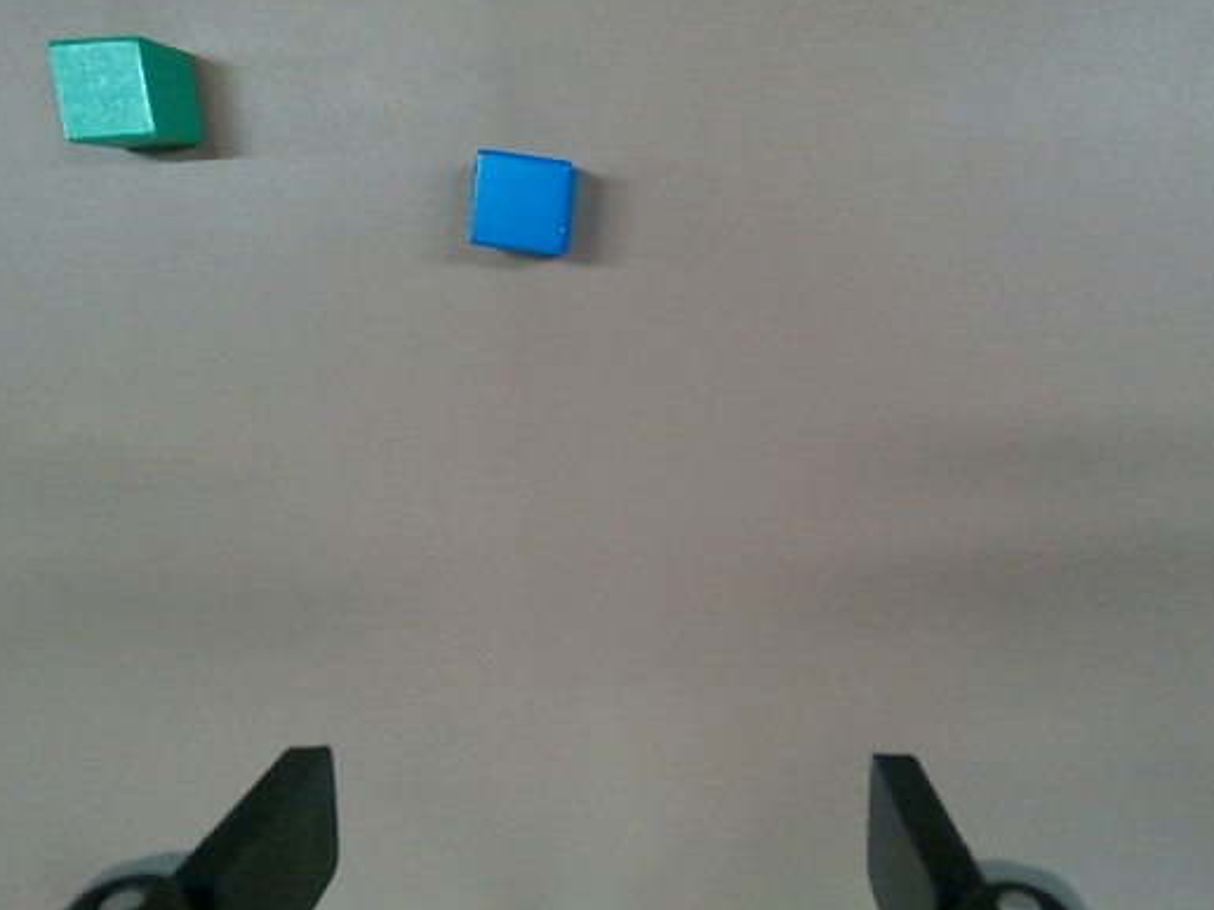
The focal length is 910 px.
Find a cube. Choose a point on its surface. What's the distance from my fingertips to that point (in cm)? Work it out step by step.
Where the fingertips would meet: pixel (611, 777), depth ≈ 16.4 cm
Cube: pixel (125, 90), depth ≈ 46.9 cm
Forward = object depth - fingertip depth = 46.9 - 16.4 = 30.5 cm
Right of the fingertips ≈ -27.3 cm
Down from the fingertips ≈ -24.5 cm
Distance = sqrt(forward^2 + right^2 + down^2) = sqrt(30.5^2 + (-27.3)^2 + (-24.5)^2) = 47.7 cm
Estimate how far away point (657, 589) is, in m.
0.584
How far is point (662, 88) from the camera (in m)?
0.514
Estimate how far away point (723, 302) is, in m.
0.542
